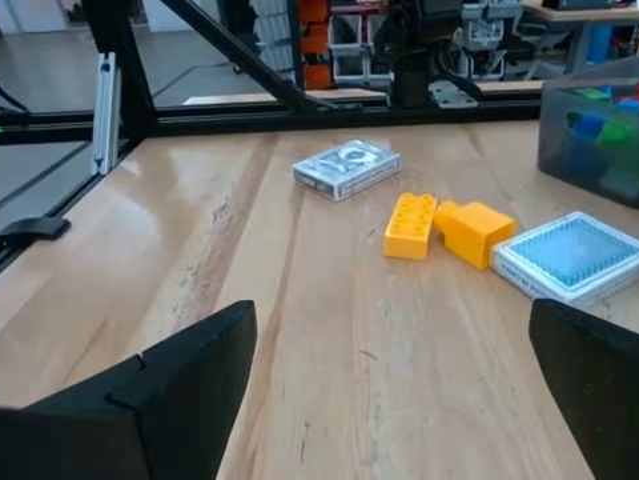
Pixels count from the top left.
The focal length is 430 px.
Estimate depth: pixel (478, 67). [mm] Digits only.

1956

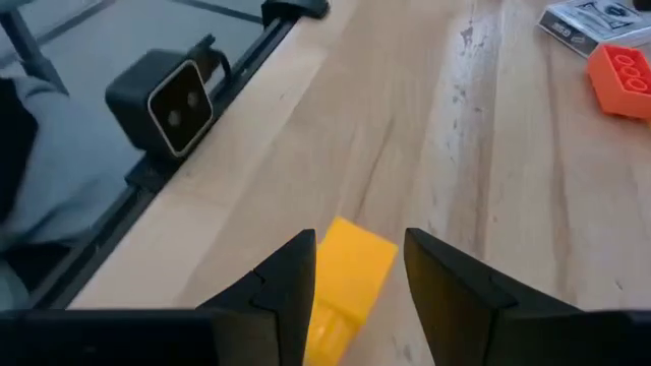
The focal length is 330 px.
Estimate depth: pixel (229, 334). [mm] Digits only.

38

